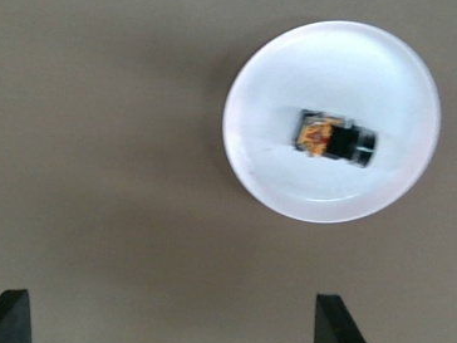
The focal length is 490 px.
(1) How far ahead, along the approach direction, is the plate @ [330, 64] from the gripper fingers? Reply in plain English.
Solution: 27.1 centimetres.
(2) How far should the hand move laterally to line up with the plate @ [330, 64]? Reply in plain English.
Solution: It comes to 12.0 centimetres right.
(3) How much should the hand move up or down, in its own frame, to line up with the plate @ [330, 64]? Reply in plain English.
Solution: Nudge it 8.5 centimetres up.
